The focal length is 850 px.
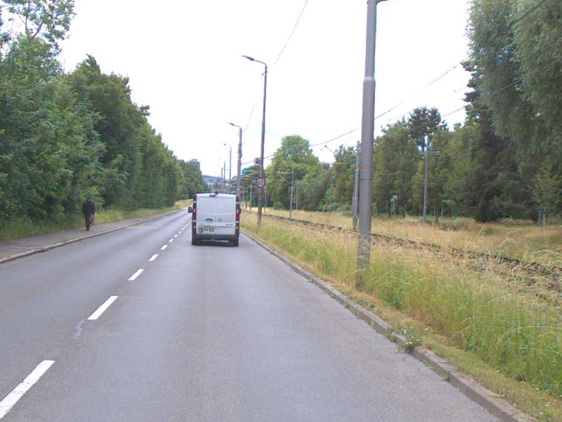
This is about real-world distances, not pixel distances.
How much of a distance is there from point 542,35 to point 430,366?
35574 mm

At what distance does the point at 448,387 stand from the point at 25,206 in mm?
27439

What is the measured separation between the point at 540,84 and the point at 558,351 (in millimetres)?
36969

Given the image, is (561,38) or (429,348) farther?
(561,38)

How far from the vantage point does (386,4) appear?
15737mm

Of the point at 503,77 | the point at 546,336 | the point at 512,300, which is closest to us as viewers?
the point at 546,336

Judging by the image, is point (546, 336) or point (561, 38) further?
point (561, 38)

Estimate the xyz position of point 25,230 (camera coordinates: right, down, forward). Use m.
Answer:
(-9.58, 0.69, 31.61)

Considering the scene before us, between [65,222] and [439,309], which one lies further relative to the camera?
[65,222]

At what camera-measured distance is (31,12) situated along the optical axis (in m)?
38.0

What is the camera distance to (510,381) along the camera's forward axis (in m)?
7.02

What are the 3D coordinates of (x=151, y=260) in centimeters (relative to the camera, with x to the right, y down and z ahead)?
(-344, 125, 2253)

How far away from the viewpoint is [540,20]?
40.7m

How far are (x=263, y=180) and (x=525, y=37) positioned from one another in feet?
49.6

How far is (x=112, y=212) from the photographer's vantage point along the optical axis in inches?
2507

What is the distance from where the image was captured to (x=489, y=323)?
341 inches

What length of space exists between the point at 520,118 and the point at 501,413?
4328 centimetres

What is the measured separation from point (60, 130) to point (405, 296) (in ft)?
85.6

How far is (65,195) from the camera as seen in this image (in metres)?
38.5

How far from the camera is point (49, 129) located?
32.2 m

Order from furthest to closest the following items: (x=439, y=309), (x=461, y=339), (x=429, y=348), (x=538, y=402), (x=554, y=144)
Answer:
(x=554, y=144), (x=439, y=309), (x=461, y=339), (x=429, y=348), (x=538, y=402)

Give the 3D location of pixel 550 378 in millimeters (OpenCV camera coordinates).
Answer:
(2239, 1325, 7270)

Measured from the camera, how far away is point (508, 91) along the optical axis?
1903 inches
